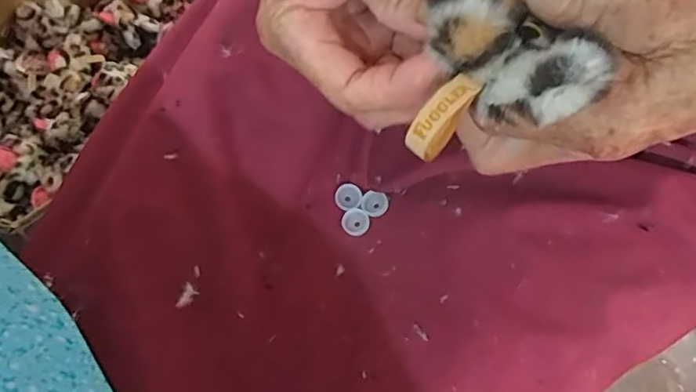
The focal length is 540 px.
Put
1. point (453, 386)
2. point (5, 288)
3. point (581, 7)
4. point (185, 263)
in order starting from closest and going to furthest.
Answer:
point (5, 288) < point (581, 7) < point (453, 386) < point (185, 263)

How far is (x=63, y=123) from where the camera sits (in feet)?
2.435

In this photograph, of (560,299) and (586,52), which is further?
(560,299)

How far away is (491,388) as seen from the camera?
0.263 m

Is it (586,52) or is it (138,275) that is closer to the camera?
(586,52)

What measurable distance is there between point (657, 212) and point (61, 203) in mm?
320

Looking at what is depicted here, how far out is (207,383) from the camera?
28.9 centimetres

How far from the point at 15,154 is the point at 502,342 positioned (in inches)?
27.38

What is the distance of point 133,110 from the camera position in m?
0.324

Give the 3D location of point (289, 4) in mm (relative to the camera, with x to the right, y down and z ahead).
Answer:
(-23, -77, 217)

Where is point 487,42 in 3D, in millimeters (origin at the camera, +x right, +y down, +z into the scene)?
(48, -52, 184)

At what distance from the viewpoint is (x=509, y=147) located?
220 millimetres

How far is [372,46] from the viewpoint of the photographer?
9.79 inches

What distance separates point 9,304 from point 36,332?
0.011m

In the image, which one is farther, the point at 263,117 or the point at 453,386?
the point at 263,117

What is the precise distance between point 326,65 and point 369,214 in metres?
0.137

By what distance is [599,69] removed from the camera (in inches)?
6.55

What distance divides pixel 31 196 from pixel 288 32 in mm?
613

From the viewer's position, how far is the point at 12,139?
72.5 centimetres

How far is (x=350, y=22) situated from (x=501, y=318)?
160 millimetres

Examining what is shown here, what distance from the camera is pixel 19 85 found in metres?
0.790

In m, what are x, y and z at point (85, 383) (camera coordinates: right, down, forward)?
(-0.073, 0.052, 0.150)

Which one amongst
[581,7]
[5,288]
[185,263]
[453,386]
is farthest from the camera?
[185,263]
